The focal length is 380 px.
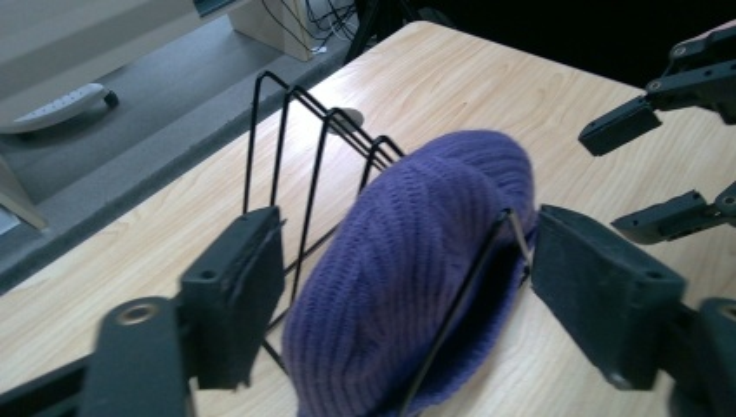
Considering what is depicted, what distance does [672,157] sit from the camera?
36.9 cm

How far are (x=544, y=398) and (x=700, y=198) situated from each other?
0.16 m

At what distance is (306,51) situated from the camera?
5.224 feet

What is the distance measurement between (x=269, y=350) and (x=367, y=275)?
0.19m

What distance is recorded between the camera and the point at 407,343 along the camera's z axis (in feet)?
0.59

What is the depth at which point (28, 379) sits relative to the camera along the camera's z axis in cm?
29.8

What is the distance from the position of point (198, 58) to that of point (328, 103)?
1536 mm

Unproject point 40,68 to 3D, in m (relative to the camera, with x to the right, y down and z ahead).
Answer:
(-0.878, -0.375, 1.002)

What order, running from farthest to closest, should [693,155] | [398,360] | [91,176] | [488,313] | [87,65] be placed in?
[91,176] → [87,65] → [693,155] → [488,313] → [398,360]

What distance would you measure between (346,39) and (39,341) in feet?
5.38

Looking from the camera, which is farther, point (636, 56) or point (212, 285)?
point (636, 56)

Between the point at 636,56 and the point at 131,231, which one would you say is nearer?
the point at 131,231

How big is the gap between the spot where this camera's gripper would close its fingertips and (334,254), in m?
0.04

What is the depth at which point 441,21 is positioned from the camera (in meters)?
1.59

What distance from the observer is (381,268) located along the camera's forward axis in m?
0.14

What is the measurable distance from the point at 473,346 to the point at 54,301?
366mm

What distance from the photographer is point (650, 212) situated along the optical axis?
18.6 centimetres

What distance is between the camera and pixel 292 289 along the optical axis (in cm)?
31.9

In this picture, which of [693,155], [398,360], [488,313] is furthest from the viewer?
[693,155]

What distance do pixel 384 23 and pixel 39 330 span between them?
1.39 meters

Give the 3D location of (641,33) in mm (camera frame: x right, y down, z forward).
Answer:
(791, -507, 1082)

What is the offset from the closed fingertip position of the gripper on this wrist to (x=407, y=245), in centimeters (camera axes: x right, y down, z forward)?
(0.5, 0.6, 2.9)

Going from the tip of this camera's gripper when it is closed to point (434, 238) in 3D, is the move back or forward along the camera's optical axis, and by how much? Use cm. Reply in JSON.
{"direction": "forward", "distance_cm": 3.4}

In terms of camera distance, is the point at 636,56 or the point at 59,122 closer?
the point at 636,56

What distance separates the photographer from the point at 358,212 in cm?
14.3

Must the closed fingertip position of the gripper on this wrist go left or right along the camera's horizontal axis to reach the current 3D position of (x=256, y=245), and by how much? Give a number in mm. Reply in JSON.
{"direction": "left", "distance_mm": 34}

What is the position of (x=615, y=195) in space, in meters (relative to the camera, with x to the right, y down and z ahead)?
(0.230, -0.012, 0.349)
